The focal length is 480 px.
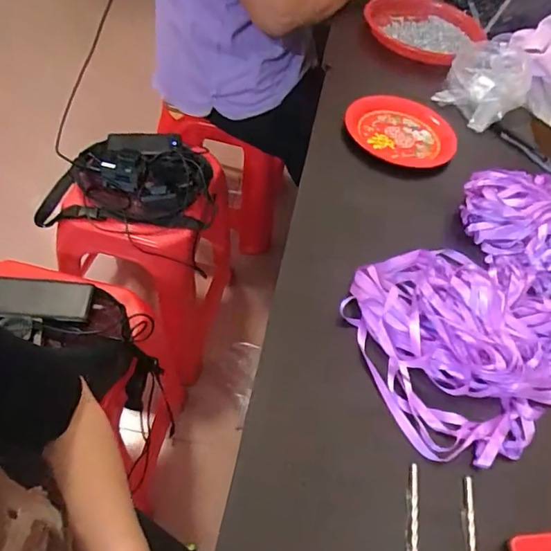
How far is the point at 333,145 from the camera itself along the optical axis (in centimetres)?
70.6

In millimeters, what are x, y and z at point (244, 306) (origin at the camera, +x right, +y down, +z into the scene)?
(-88, 90, 1377)

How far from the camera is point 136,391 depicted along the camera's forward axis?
2.597ft

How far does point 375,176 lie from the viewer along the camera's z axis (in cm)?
67.9

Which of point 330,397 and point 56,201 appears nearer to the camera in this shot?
point 330,397

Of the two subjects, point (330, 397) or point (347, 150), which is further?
point (347, 150)

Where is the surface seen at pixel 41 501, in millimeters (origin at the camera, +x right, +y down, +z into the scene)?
(-158, 153, 324)

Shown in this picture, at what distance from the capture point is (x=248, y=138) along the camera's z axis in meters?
1.178

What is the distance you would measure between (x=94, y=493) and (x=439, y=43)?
0.980 m

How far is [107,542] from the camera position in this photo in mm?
378

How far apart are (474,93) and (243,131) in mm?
553

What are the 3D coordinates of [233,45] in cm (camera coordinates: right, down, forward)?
(-8.9, -49.0, 102.2)

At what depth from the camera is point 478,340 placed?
0.470 m

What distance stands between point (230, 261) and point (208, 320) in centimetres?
26.8

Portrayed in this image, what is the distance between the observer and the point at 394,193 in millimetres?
670

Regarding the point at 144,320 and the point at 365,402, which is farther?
the point at 144,320

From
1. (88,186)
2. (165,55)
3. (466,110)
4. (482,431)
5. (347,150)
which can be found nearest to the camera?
(482,431)

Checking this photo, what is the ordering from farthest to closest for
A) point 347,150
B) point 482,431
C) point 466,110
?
1. point 466,110
2. point 347,150
3. point 482,431

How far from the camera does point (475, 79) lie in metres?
0.769

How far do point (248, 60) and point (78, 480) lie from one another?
902 millimetres

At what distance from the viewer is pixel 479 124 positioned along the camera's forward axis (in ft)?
2.552

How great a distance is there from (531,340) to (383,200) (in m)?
0.267

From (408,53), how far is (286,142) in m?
0.318
